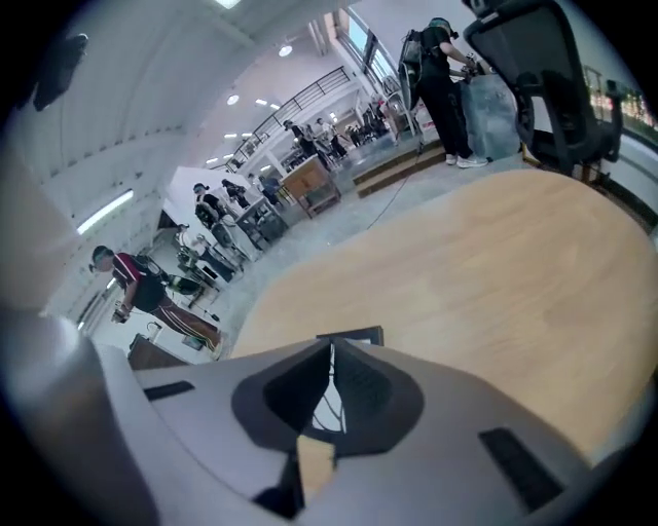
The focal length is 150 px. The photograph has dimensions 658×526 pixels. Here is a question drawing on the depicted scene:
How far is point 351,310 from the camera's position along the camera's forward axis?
28.0cm

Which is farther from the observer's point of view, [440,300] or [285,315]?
[285,315]

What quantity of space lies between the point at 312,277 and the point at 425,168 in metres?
2.008

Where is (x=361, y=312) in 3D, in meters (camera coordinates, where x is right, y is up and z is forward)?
(0.050, -0.086, 0.265)

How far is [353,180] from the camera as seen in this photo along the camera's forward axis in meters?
2.058

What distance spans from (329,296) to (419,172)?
6.548 ft

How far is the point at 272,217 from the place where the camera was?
2862mm

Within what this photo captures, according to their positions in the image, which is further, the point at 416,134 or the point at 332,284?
the point at 416,134

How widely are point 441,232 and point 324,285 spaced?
0.284 meters

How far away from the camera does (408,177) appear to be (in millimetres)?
1627

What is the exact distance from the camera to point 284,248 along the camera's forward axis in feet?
7.428

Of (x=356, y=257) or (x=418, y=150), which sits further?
(x=418, y=150)

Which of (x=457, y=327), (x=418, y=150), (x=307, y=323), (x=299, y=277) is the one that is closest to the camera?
(x=457, y=327)

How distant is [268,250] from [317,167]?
1614 millimetres

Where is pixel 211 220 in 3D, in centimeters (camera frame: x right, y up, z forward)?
(-192.0, 69.3, 204.1)

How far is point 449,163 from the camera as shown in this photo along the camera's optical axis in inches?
49.98

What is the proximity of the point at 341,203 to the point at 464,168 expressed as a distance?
1583mm

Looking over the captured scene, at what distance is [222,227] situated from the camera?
215.6 cm

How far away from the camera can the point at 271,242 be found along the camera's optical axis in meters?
2.876

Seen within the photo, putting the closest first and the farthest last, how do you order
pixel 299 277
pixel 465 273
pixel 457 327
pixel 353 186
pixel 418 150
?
pixel 457 327 < pixel 465 273 < pixel 299 277 < pixel 418 150 < pixel 353 186

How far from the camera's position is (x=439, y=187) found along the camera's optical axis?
3.939ft

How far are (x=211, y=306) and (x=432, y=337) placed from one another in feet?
11.939

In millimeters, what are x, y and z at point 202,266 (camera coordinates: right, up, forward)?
(-3041, -57, 2988)
